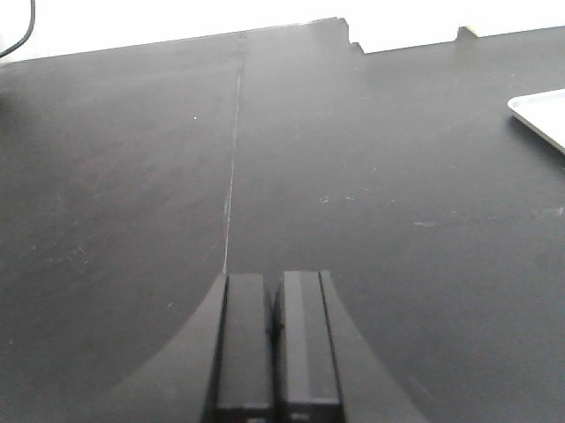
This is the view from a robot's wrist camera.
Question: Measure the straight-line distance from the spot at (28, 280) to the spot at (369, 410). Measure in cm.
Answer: The spot at (369, 410) lies at a distance from the spot at (28, 280) of about 32.1cm.

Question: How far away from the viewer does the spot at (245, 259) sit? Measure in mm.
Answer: Looking through the camera, the spot at (245, 259) is about 311mm away.

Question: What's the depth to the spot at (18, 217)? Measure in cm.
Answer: Looking through the camera, the spot at (18, 217) is about 39.0cm away.

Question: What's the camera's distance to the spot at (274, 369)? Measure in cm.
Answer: Along the camera's viewing axis, the spot at (274, 369) is 8.4cm out.

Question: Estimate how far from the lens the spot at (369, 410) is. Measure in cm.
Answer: The depth of the spot at (369, 410) is 6.8cm.

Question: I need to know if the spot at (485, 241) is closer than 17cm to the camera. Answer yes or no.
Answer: No.

